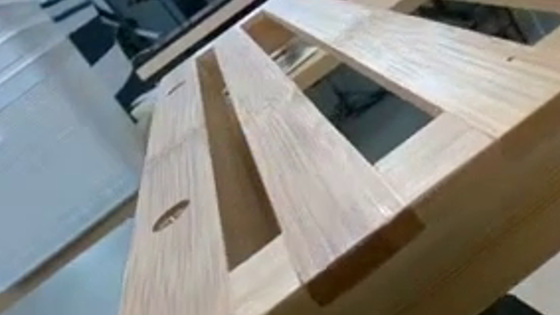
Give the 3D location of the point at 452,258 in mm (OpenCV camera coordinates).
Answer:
(23, 14, 84)

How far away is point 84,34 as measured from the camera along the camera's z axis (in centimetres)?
137.9

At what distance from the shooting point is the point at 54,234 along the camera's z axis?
3.221 ft

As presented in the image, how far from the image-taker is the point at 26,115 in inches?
36.80

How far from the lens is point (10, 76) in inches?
36.20

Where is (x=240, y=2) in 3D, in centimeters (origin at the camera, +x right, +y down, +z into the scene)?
(-15.9, -69.4, 307.9)

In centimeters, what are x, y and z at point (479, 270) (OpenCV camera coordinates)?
(2.8, 1.6, 8.5)

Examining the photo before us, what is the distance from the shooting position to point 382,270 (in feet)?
0.271

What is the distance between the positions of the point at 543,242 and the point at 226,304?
45 mm

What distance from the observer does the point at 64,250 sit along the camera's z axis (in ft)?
3.256

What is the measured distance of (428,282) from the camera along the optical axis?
0.277ft

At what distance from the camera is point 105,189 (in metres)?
0.980

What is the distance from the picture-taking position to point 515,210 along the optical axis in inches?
3.30

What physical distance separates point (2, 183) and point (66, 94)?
14.9 centimetres

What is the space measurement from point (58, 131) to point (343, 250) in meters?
0.917
